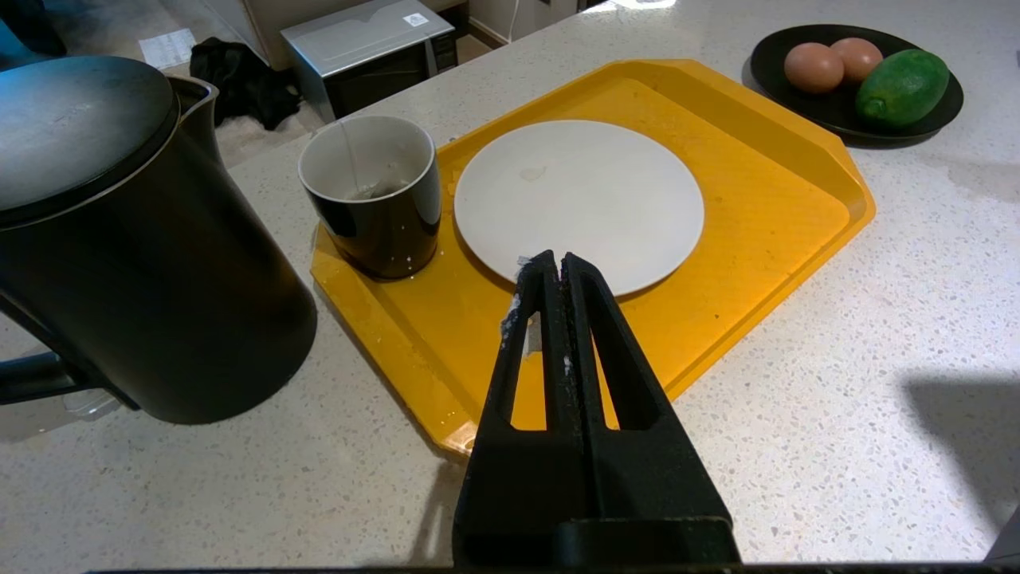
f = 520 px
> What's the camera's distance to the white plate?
442 millimetres
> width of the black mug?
82 millimetres
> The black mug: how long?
115 millimetres
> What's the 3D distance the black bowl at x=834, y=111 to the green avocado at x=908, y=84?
63 millimetres
